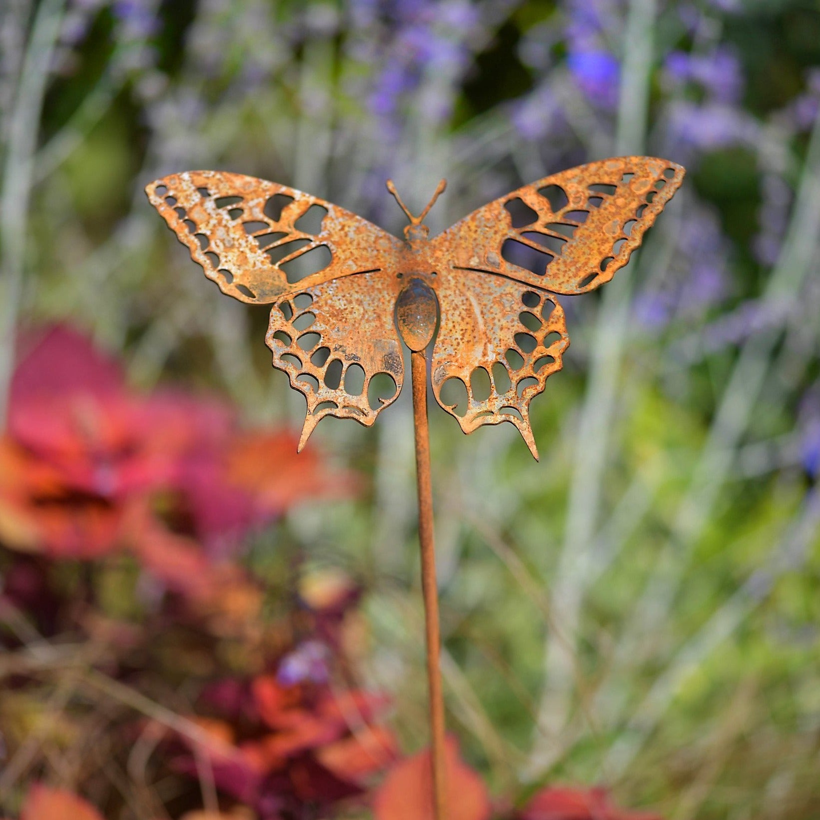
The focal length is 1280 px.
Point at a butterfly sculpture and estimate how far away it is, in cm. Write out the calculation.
Pixel: (416, 280)
Edge pixels: (207, 276), (625, 263)
Span in pixels = √((625 - 207)² + (276 - 263)²) = 418 px
Real span ≈ 12.0 cm
Depth = focal length × real span / span in pixels = 1280 × 12.0 / 418 = 36.7 cm
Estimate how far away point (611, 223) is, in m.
0.37
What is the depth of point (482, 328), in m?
0.36
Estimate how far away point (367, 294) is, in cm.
36.4
